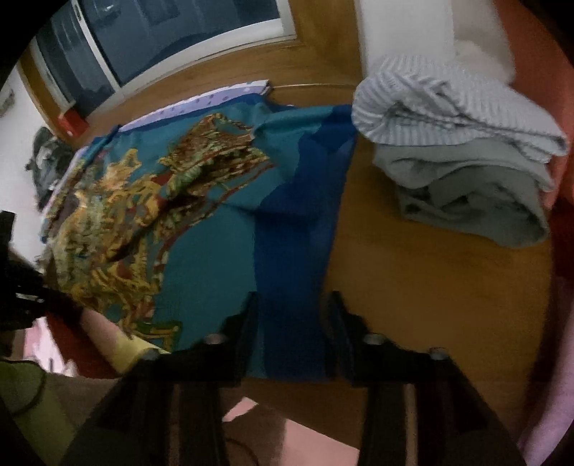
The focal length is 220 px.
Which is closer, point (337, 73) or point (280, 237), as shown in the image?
point (280, 237)

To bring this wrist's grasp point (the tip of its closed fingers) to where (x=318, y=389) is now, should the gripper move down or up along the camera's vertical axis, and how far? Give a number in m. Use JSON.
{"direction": "down", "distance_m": 0.063}

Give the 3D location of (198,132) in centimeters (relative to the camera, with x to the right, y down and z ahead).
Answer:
(-13.1, -15.5, 26.9)

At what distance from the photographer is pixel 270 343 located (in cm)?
13.9

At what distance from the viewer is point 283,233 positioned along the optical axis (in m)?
0.17

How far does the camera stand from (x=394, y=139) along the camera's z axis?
0.439 feet

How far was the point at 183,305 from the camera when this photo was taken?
160 mm

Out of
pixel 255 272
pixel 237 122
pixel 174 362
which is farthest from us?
pixel 237 122

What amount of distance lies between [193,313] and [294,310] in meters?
0.08

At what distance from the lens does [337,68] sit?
0.27m

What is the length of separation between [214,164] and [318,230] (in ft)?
0.45

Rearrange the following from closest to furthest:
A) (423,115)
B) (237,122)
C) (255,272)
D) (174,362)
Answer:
1. (174,362)
2. (423,115)
3. (255,272)
4. (237,122)

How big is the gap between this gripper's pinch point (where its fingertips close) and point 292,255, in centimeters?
4.3

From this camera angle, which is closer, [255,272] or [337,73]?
[255,272]

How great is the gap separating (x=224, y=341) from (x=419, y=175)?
6.18 inches

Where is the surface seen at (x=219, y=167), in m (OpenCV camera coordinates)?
(-0.076, -0.078, 0.219)

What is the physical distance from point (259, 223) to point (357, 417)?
0.17 metres

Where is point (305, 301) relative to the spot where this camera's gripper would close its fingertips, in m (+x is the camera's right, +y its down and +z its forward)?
(0.009, 0.005, 0.019)

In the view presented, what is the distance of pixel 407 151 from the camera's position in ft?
0.43

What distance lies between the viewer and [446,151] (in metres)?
0.12

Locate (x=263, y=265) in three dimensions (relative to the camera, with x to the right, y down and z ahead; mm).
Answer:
(-20, 19, 165)

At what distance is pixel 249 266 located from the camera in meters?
0.17

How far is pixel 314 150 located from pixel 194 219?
13.7cm

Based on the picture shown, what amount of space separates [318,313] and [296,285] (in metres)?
0.03

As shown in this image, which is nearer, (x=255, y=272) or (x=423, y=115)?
(x=423, y=115)

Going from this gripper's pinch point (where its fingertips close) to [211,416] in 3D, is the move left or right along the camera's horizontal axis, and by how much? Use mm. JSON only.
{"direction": "left", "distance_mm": 24}

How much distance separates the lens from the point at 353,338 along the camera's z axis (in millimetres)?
86
